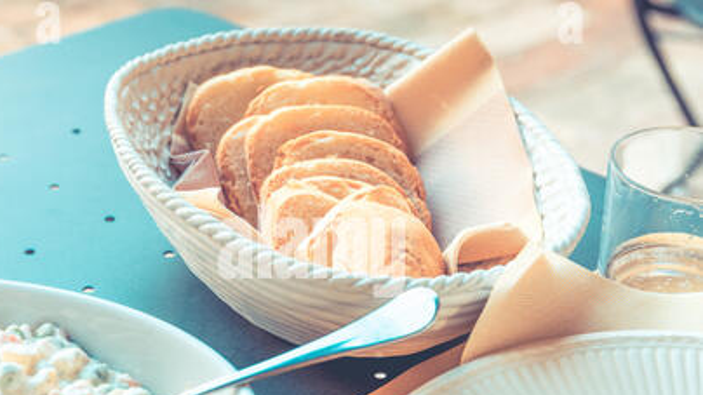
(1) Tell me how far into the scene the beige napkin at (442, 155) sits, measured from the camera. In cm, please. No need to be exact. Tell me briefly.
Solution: Close to 77 cm.
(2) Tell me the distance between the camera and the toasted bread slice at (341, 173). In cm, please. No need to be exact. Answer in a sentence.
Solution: It's about 69 cm away.
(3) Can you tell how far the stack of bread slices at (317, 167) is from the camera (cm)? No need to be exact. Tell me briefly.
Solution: About 69 cm from the camera.
